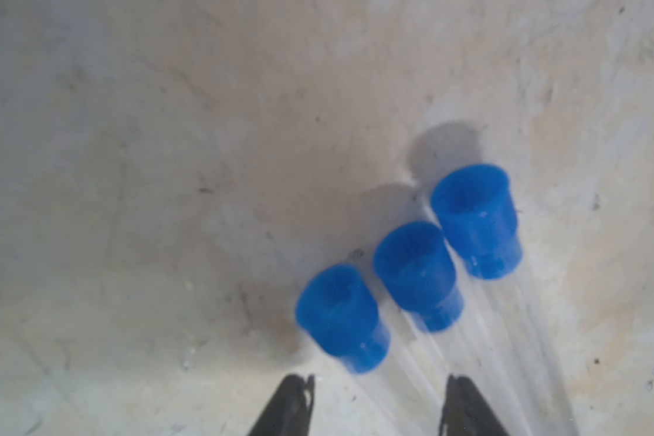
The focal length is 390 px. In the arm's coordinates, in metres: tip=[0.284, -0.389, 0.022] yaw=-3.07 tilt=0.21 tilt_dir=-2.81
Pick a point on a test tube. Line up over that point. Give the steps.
Test tube: pixel (470, 202)
Spot straight below the gripper: (358, 362)
Offset right in the picture ≈ 0.020 m
Offset up in the picture ≈ 0.047 m
Picture right, in the arm's axes = (cos(yaw), sin(yaw)) = (cos(-3.07), sin(-3.07)) = (-0.997, -0.072)
Picture up, in the arm's axes = (-sin(yaw), cos(yaw)) = (0.072, -0.997)
Move = offset right × picture right + offset up × picture up = 0.020 × (-0.997, -0.072) + 0.047 × (0.072, -0.997) = (-0.017, -0.048) m
Target = tip + move = (0.284, -0.389) + (-0.017, -0.048) = (0.267, -0.437) m
Length of the move = √((-0.017)² + (-0.048)²) = 0.051 m
Already lined up (within 0.02 m)? 0.051 ≥ 0.02, so no
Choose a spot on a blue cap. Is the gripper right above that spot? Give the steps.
Blue cap: pixel (337, 310)
Spot straight below the gripper: (358, 362)
Offset right in the picture ≈ -0.006 m
Offset up in the picture ≈ 0.028 m
Picture right, in the arm's axes = (cos(yaw), sin(yaw)) = (cos(-3.07), sin(-3.07)) = (-0.997, -0.072)
Picture up, in the arm's axes = (-sin(yaw), cos(yaw)) = (0.072, -0.997)
Move = offset right × picture right + offset up × picture up = -0.006 × (-0.997, -0.072) + 0.028 × (0.072, -0.997) = (0.008, -0.027) m
Target = tip + move = (0.284, -0.389) + (0.008, -0.027) = (0.292, -0.416) m
Length of the move = √(0.008² + (-0.027)²) = 0.028 m
Lined up (within 0.02 m)? 0.028 ≥ 0.02, so no
